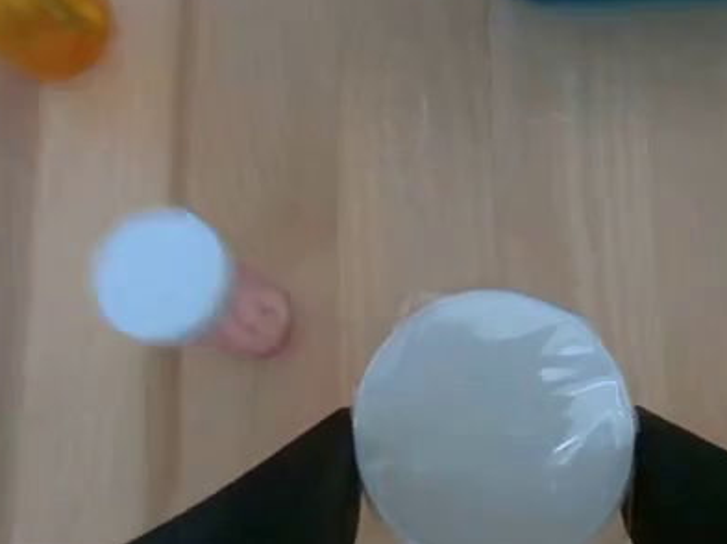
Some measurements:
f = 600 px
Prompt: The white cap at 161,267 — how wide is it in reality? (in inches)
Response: 1.0 in

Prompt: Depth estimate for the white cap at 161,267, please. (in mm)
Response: 114 mm

